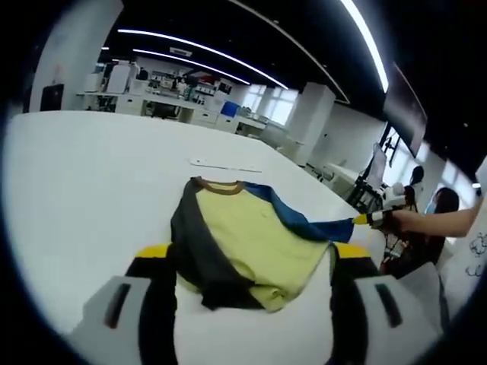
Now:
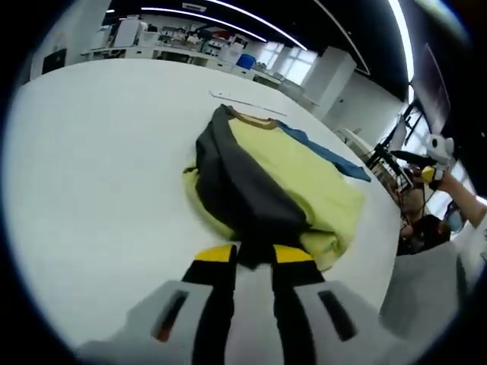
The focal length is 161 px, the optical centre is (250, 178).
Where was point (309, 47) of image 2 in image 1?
[290, 86]
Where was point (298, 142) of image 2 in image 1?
[262, 200]
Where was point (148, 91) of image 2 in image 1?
[134, 162]
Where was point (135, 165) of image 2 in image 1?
[129, 238]
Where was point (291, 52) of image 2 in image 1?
[273, 92]
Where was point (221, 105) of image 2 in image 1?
[191, 178]
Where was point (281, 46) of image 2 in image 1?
[264, 87]
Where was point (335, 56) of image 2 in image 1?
[314, 91]
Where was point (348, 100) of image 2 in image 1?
[332, 133]
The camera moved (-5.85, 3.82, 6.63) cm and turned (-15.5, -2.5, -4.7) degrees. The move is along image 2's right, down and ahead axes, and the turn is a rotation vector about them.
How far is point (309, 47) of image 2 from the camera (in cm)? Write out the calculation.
Match in image 1: (290, 86)
Lens distortion: too large to triangulate
Estimated depth ≈ 405.8 cm
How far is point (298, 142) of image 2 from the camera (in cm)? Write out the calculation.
Match in image 1: (262, 200)
Lens distortion: small
With the camera's turn undone = (262, 200) rotated by (15.5, 2.5, 4.7) degrees = (269, 157)
Shift in x = 269 - 298 = -29 px
Pixels from centre = 269 - 250 = 19 px
Depth = (focal length * move right - pixels from centre * move ahead) / shift = (161 * (-5.85) - 19 * 6.63) / (-29) = (-941.85 - 125.97) / (-29) = -1067.82 / (-29) = 36.8 cm
